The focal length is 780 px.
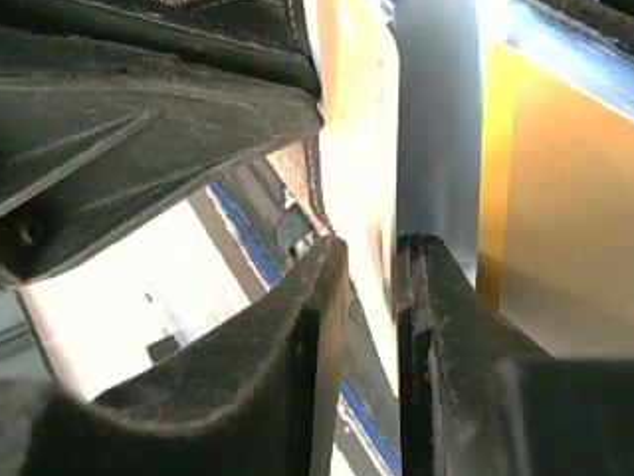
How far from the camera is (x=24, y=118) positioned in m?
0.17

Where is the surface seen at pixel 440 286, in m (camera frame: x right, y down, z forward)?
(0.018, 0.007, 0.114)

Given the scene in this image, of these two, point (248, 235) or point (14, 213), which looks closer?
point (14, 213)

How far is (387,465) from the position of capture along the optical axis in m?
0.28

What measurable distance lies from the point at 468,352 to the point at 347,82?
79 mm

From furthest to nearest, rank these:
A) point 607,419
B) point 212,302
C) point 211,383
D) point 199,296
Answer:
point 199,296 > point 212,302 > point 211,383 > point 607,419

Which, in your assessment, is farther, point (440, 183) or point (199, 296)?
point (199, 296)

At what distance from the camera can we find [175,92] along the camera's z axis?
0.16 meters

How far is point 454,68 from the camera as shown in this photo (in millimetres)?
123

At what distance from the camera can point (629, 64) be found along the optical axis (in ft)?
0.30

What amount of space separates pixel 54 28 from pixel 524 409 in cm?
15.5

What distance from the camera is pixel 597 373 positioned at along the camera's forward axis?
0.03 m

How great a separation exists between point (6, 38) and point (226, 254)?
0.764ft

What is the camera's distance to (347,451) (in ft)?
1.06

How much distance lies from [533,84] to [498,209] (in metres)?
0.03

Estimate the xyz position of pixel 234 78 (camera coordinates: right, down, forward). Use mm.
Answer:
(-18, -35, 169)

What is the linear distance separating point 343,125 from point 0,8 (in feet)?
0.24

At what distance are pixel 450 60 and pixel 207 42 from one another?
0.07m

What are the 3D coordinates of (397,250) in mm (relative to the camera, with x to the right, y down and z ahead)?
(16, 2, 150)

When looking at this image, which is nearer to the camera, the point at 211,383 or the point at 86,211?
the point at 211,383

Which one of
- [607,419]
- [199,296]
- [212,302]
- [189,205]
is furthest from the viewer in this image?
[199,296]

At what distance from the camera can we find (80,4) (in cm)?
16.5

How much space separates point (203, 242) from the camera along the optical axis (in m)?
0.43
